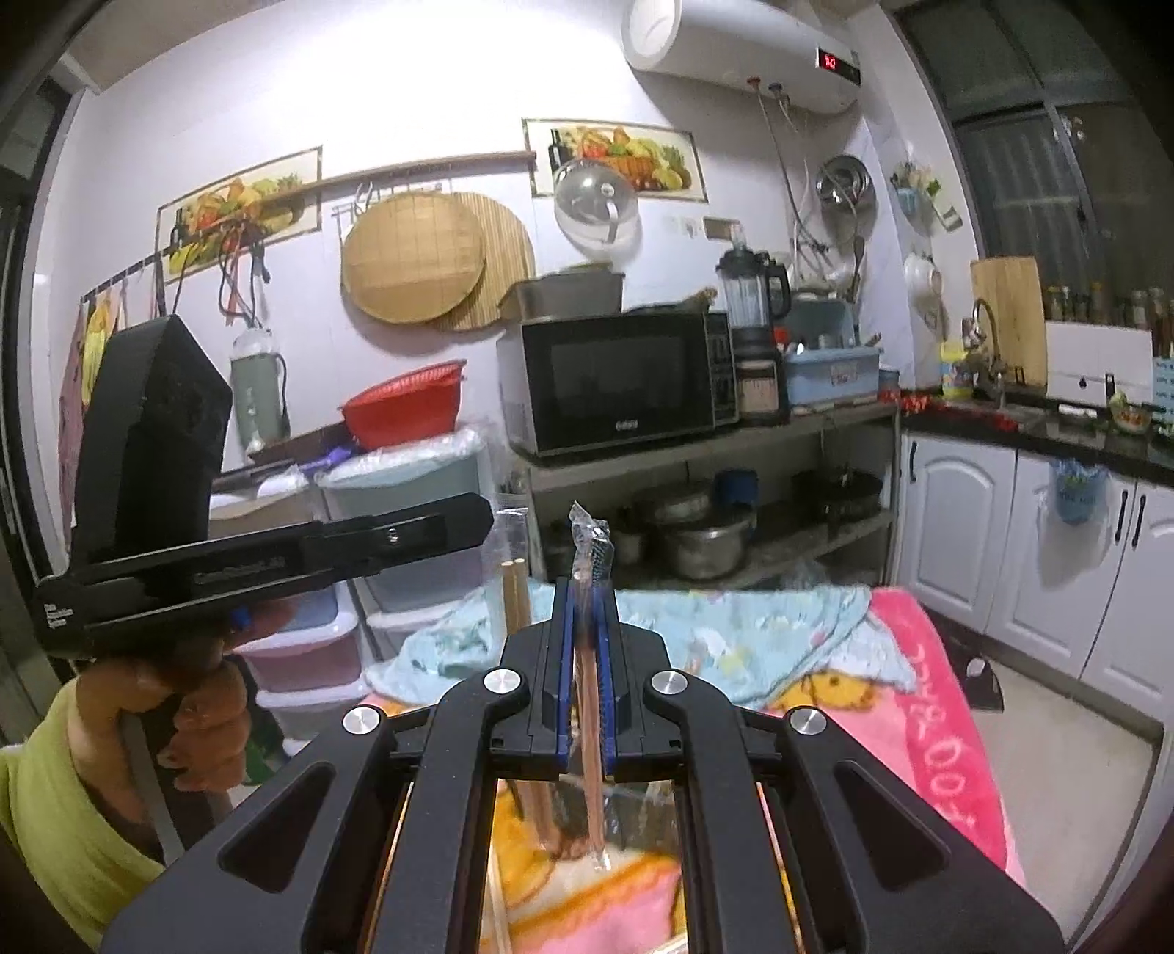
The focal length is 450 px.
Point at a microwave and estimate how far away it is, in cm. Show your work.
Location: (585, 385)
Edge pixels: (610, 315), (624, 446)
Size in pixels = √((624 − 610)² + (446 − 315)²) = 132 px
Physical size ≈ 26.2 cm
Distance = focal length × physical size / size in pixels = 450 × 26.2 / 132 = 89.3 cm
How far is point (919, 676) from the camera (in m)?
0.413
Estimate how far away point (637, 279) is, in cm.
122.5
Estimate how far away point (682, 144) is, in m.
1.172
